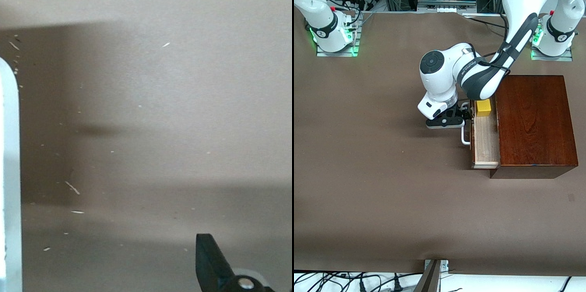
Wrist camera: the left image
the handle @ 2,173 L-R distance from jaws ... Left: 4 centimeters
